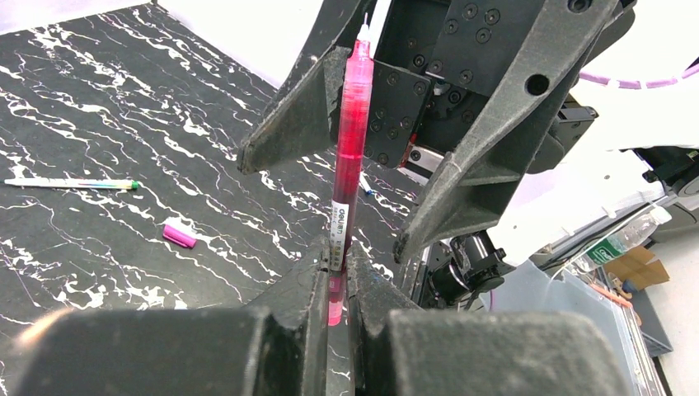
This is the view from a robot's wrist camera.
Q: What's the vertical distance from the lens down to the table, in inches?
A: 17 in
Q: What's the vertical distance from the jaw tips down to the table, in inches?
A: 12 in
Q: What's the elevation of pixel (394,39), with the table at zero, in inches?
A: 14 in
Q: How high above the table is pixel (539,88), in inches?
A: 15 in
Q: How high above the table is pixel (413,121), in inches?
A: 13 in
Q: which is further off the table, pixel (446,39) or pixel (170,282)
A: pixel (446,39)
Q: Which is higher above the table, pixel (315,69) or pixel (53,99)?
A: pixel (315,69)
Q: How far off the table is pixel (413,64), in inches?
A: 14 in
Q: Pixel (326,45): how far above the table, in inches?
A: 14 in
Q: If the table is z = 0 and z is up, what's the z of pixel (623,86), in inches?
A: 15 in
